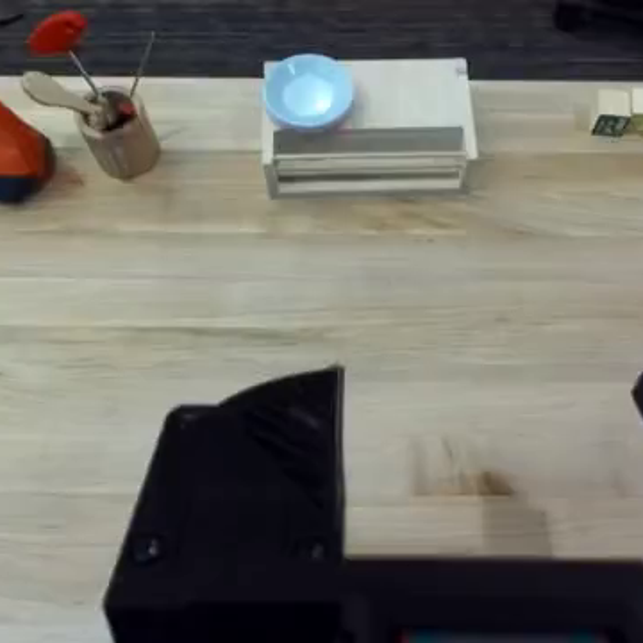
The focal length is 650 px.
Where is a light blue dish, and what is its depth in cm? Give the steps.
Location: (309, 90)
Opposite edges: (263, 91), (354, 91)
Size in the image = 354 − 263 = 91 px
Physical size ≈ 7.9 cm
Depth = focal length × physical size ÷ size in the image = 650 × 7.9 ÷ 91 = 56.4 cm
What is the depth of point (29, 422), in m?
0.521
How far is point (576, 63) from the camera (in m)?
1.462
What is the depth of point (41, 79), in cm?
53.4
